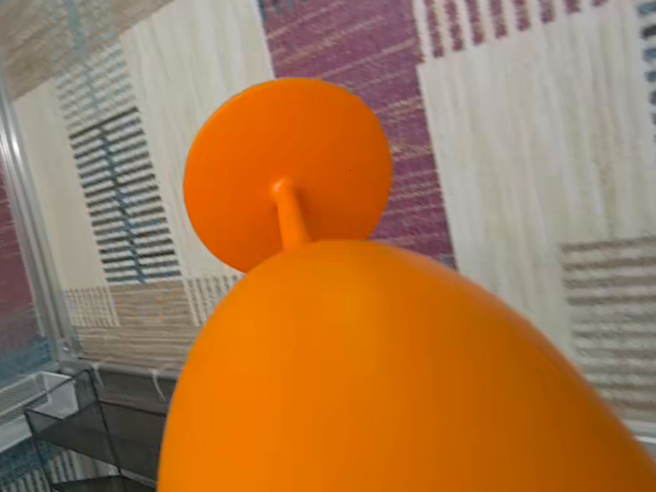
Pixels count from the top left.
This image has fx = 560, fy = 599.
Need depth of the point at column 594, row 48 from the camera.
47.3 cm
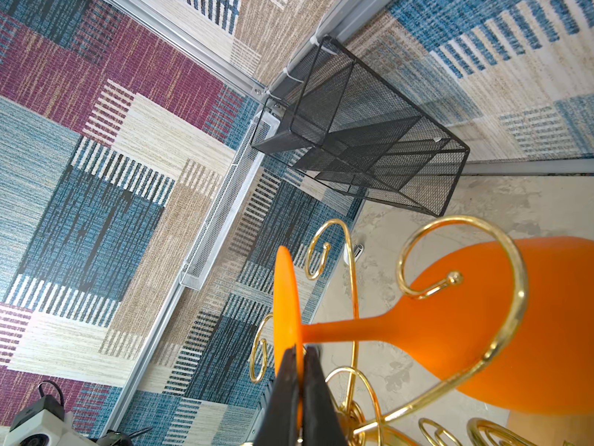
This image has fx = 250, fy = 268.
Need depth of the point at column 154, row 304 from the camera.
68.9 cm
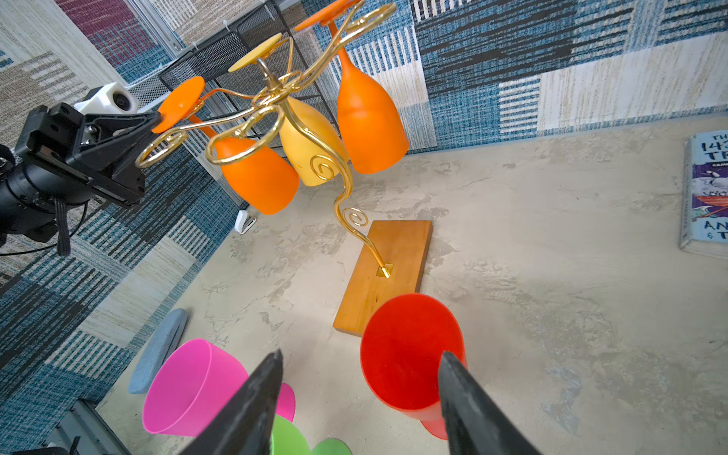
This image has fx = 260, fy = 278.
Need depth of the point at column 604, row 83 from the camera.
45.0 cm
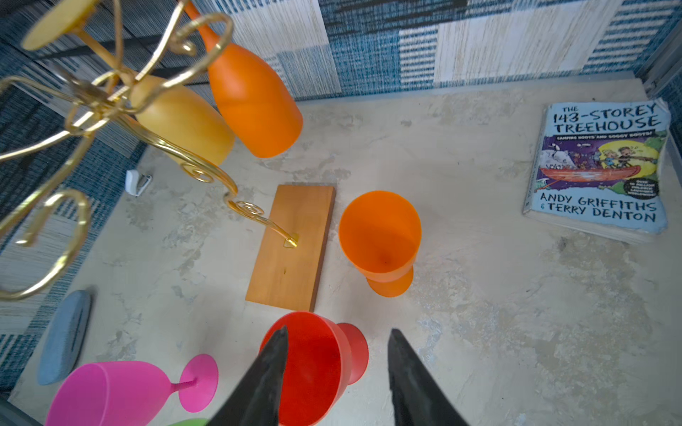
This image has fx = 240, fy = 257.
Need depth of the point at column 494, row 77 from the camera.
48.2 cm
